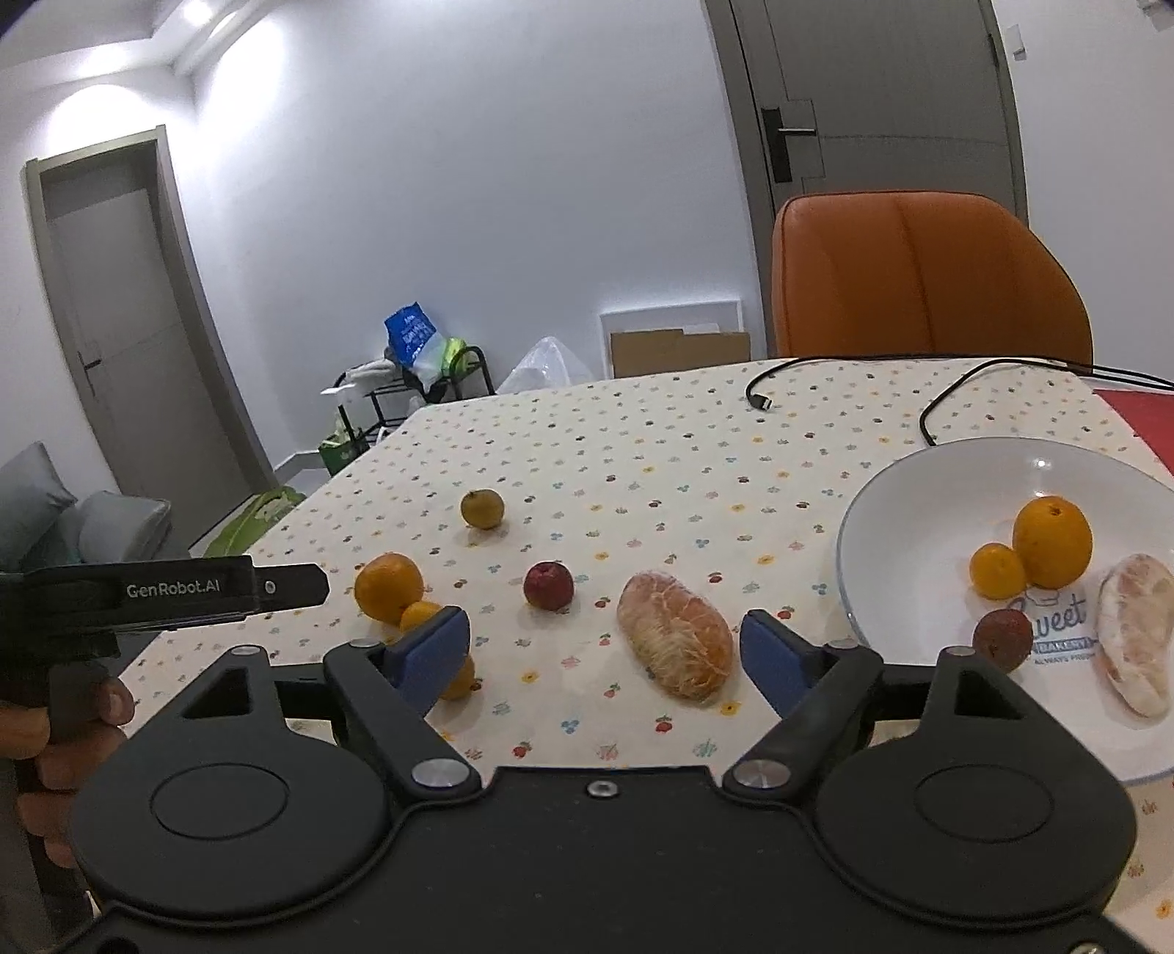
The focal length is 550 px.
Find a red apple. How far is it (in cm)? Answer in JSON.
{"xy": [548, 588], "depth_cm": 26.4}
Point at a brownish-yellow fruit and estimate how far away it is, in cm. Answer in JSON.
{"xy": [483, 508], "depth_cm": 34.3}
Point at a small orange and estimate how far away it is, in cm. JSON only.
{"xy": [389, 584], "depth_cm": 27.1}
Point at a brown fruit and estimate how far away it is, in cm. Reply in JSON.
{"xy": [1004, 634], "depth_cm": 15.8}
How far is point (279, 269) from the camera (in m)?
2.04
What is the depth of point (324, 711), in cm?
8.0
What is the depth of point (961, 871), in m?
0.03
